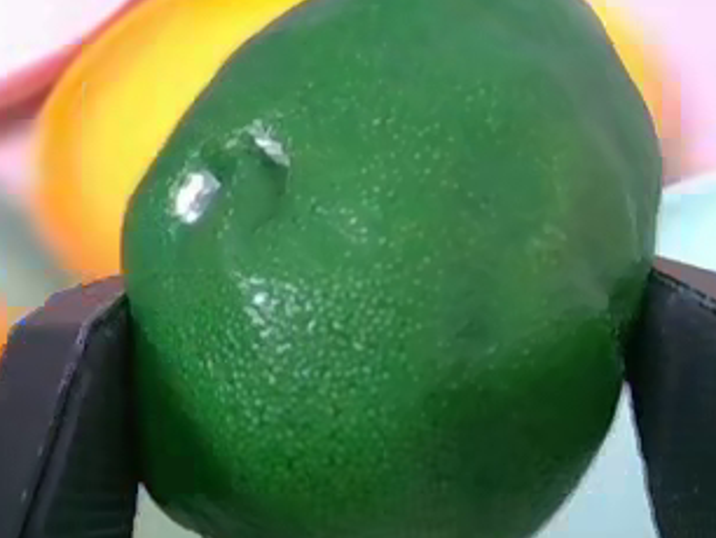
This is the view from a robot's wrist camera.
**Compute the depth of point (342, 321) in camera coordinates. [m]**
Approximately 0.078 m.

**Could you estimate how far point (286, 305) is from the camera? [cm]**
I'd estimate 7.8 cm.

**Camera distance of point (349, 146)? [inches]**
Depth: 3.2 in.

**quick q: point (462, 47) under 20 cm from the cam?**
Yes.

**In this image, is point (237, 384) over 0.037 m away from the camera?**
Yes.

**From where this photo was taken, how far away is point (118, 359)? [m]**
The camera is 0.084 m from point (118, 359).

